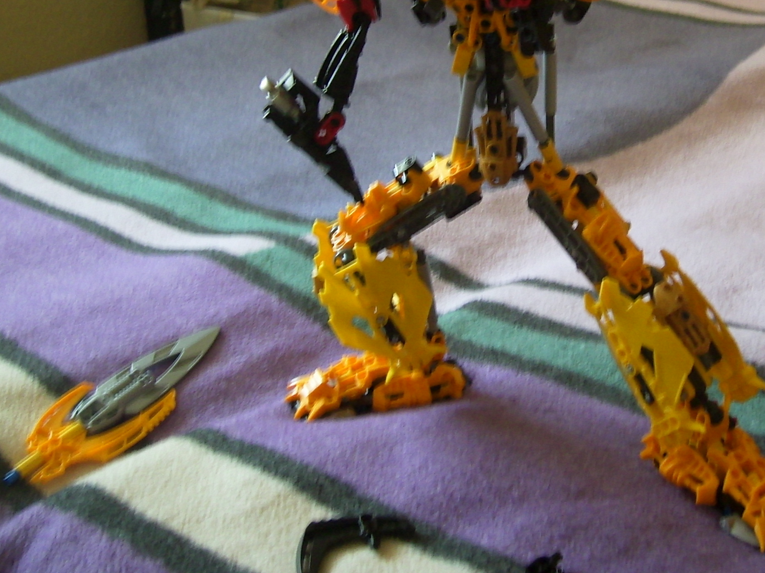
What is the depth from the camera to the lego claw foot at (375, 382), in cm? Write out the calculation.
Edges: (285, 397), (463, 373)
Physical size parallel to the image plane ≈ 11.1 cm
Size in the image = sqrt((463 - 285)^2 + (397 - 373)^2) = 180 px
Focal length ≈ 1170 px
Depth = focal length * physical size / size in the image = 1170 * 11.1 / 180 = 72.2 cm
